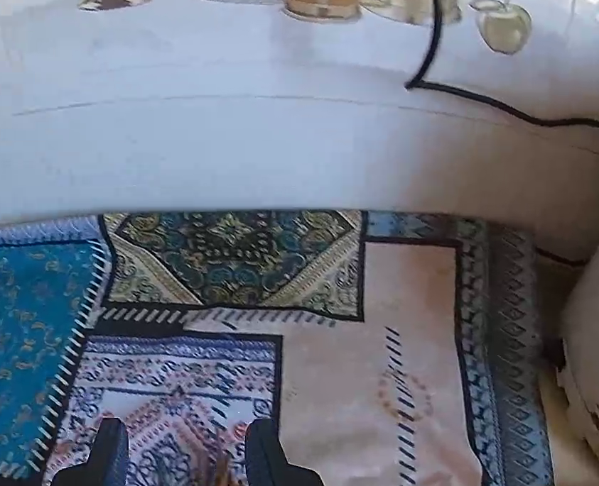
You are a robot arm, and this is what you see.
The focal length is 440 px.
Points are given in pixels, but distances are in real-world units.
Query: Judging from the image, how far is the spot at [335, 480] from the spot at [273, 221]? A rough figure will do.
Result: 22 centimeters
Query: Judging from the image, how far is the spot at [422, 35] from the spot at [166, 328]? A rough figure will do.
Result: 32 centimeters
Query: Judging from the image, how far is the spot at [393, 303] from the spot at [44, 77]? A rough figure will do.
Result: 36 centimeters
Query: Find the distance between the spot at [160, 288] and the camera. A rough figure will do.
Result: 39 centimeters
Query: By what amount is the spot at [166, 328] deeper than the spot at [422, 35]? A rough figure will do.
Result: 7 centimeters
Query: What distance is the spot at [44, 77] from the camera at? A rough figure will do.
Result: 29 centimeters
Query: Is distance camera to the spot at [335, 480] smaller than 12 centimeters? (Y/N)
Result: N
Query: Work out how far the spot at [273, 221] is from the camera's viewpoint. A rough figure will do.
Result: 39 centimeters
